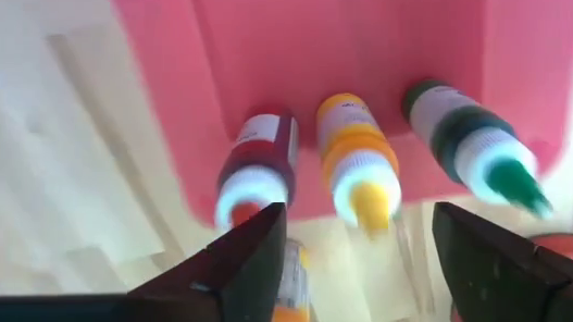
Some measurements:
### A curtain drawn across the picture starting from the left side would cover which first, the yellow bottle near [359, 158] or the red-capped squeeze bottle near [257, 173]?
The red-capped squeeze bottle

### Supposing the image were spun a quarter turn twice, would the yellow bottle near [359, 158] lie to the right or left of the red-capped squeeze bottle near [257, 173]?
Left

